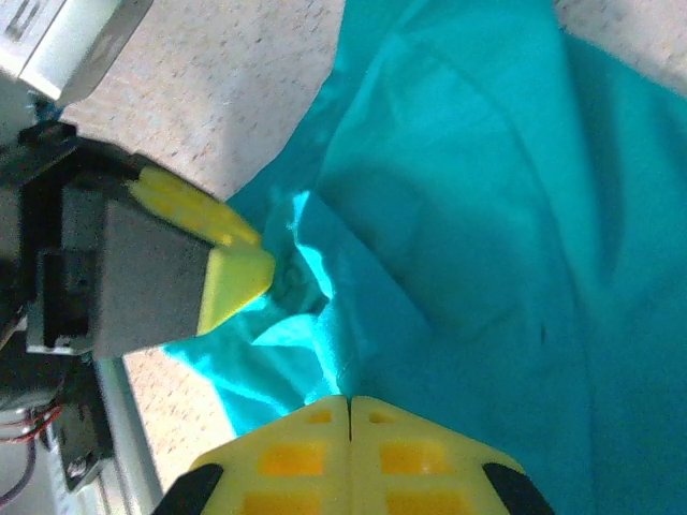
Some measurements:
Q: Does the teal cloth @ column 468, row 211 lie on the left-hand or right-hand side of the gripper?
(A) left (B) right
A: B
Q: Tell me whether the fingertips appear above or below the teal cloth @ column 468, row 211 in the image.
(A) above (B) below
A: B
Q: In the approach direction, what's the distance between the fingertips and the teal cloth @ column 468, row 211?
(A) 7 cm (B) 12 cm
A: A
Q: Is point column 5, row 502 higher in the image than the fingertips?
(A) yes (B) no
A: B
